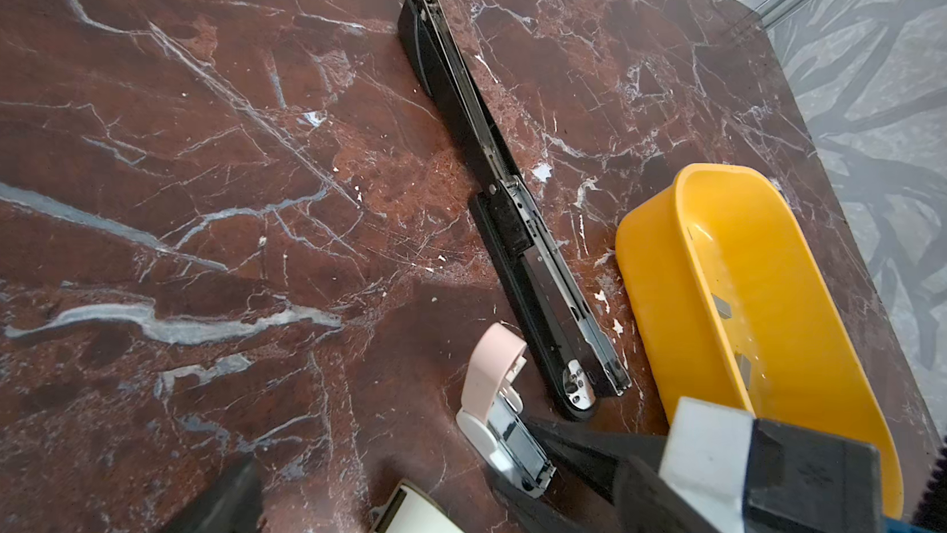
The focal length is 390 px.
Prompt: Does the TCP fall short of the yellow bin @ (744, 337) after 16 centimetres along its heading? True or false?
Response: True

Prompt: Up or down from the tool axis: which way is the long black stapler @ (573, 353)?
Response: down

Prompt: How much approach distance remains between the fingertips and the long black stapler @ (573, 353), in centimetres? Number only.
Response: 13.5

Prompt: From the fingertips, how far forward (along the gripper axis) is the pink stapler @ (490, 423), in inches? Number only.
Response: 3.2

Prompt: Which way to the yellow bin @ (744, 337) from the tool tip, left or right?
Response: right

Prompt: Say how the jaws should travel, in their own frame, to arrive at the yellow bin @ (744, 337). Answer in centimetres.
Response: 27.9 right, then 12.4 down, then 21.4 forward

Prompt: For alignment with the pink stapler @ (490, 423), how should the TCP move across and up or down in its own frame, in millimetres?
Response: 29 right, then 71 down

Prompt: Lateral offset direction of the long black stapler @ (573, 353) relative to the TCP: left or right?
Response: right

